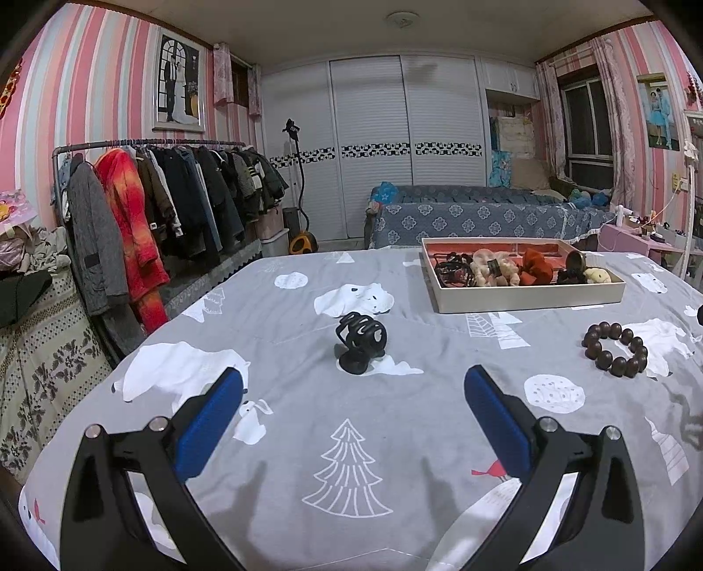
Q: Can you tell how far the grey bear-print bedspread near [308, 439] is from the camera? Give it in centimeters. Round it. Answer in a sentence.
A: In this image, the depth of the grey bear-print bedspread near [308, 439] is roughly 18cm.
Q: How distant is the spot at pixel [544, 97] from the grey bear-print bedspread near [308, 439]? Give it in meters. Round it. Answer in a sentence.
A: In the real scene, the grey bear-print bedspread near [308, 439] and the spot at pixel [544, 97] are separated by 4.14m, point to point.
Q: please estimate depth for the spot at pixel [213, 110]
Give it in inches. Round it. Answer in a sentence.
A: The camera is separated from the spot at pixel [213, 110] by 81in.
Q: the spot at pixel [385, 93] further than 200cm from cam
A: yes
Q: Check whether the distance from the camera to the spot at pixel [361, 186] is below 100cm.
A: no
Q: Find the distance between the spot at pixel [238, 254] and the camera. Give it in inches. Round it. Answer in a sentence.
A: The camera sees the spot at pixel [238, 254] at a depth of 83in.
